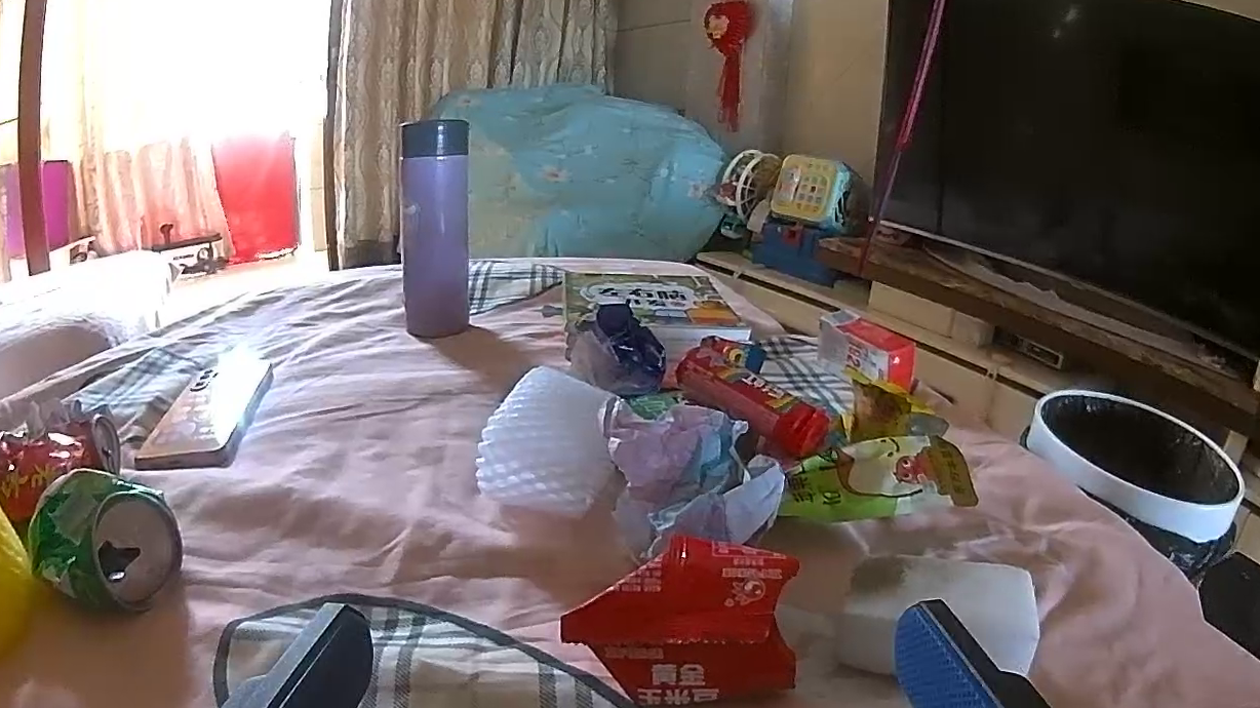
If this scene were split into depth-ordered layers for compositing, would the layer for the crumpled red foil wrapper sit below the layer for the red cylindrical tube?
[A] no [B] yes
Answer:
A
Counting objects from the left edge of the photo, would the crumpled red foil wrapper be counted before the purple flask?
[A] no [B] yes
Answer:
A
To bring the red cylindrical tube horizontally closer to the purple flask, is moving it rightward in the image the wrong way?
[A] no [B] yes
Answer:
B
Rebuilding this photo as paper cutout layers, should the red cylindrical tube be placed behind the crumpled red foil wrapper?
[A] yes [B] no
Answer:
A
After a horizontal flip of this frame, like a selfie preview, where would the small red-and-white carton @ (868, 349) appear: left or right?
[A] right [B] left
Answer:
B
